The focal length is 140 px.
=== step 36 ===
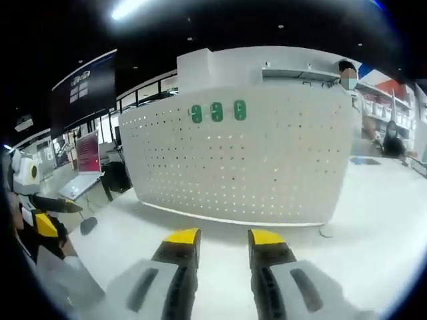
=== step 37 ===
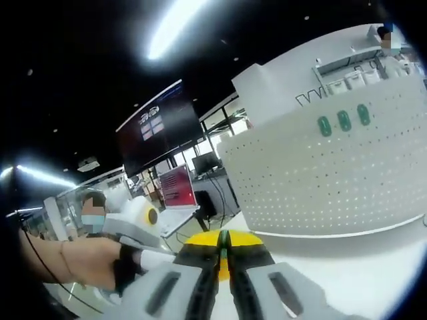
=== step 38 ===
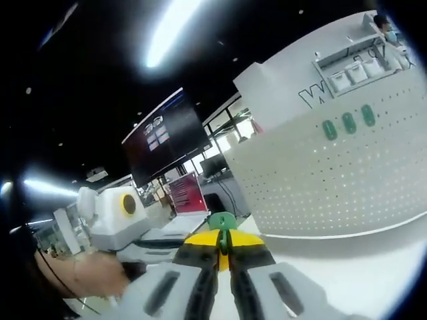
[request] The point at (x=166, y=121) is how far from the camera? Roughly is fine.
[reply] Roughly 679 millimetres.
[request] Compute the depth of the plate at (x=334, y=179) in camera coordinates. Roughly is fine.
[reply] Roughly 254 millimetres.
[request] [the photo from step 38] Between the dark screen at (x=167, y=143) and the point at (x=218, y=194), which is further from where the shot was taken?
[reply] The point at (x=218, y=194).
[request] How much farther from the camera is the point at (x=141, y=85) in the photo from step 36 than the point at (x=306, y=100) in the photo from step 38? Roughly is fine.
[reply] 1444 millimetres.
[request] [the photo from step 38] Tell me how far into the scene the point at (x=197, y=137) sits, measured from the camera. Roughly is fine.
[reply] Roughly 644 millimetres.
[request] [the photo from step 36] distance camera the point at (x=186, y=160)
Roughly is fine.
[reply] Roughly 369 millimetres.
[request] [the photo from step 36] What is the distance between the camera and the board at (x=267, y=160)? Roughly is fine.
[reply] Roughly 307 millimetres.
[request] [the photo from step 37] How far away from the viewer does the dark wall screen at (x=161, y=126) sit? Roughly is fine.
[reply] Roughly 669 millimetres.
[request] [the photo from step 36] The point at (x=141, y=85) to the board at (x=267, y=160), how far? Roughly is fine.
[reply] Roughly 4977 millimetres.
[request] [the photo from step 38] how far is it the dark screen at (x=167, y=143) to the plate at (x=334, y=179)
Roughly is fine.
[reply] Roughly 719 millimetres.
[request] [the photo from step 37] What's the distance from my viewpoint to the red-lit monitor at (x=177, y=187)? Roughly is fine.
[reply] Roughly 801 millimetres.
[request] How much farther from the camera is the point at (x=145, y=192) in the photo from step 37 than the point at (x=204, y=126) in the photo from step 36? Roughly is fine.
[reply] 3903 millimetres.
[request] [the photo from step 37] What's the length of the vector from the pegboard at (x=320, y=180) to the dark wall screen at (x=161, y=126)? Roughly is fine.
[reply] Roughly 716 millimetres.
